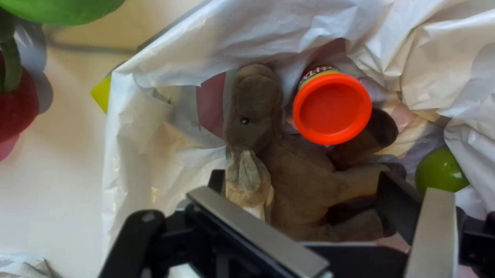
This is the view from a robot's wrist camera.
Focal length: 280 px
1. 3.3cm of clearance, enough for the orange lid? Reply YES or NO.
NO
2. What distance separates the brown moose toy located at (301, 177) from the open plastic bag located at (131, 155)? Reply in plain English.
About 12.7cm, straight-line.
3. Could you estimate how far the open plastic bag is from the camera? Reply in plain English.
Close to 18.8cm.
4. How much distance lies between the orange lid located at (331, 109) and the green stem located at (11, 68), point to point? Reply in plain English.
About 22.8cm.
